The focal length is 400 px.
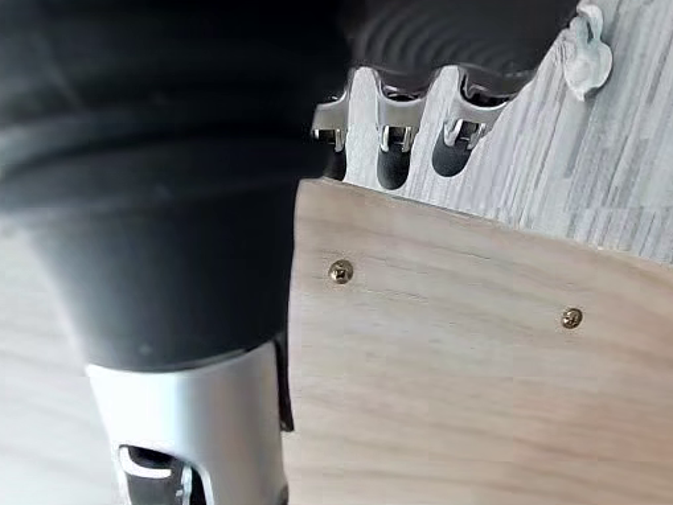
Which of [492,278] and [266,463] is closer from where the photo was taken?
[266,463]

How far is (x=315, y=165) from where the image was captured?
0.063 meters

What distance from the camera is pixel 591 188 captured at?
0.927 metres

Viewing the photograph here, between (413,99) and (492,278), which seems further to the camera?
(492,278)

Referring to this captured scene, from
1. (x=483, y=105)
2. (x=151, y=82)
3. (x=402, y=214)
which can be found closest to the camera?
(x=151, y=82)

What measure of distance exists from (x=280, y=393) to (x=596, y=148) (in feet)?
3.564

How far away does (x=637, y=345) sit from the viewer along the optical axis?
199 mm

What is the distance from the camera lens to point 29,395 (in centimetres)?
16.9

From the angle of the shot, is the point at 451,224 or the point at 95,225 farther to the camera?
the point at 451,224

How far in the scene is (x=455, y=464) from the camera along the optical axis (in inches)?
7.56

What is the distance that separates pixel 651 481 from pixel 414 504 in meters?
0.140

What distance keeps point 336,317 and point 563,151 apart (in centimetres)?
106.2

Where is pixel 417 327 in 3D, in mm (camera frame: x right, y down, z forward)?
(38, 35, 184)

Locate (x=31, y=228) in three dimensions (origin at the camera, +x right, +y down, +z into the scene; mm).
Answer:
(-39, -3, 50)

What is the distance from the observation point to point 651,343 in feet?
0.657

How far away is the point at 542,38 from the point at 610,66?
111.0 centimetres

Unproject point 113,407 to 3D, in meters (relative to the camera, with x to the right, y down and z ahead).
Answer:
(-0.034, 0.024, 0.058)

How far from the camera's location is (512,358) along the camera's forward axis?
0.626ft

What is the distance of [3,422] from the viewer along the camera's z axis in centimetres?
17.0

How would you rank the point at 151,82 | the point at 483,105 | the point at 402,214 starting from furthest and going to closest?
the point at 402,214, the point at 483,105, the point at 151,82

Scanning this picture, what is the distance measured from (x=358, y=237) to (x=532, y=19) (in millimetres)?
112

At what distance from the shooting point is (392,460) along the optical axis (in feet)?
0.617

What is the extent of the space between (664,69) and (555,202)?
0.333 m
